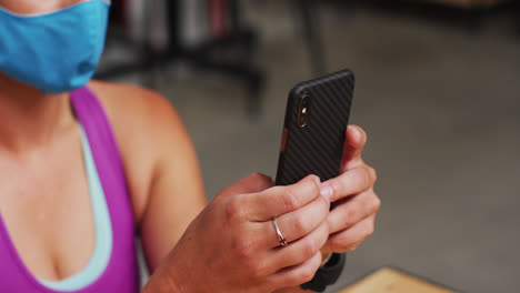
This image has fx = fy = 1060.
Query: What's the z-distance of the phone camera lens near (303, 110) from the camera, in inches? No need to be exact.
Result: 30 inches
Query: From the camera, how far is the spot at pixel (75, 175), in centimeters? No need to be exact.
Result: 96 centimeters
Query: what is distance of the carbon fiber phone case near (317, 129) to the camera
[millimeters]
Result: 792 millimeters
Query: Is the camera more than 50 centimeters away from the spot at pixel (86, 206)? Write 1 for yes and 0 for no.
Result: 1
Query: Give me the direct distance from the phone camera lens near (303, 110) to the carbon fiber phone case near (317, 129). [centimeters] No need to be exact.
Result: 3 centimeters
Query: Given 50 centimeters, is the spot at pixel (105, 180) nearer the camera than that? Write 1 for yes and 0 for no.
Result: 0
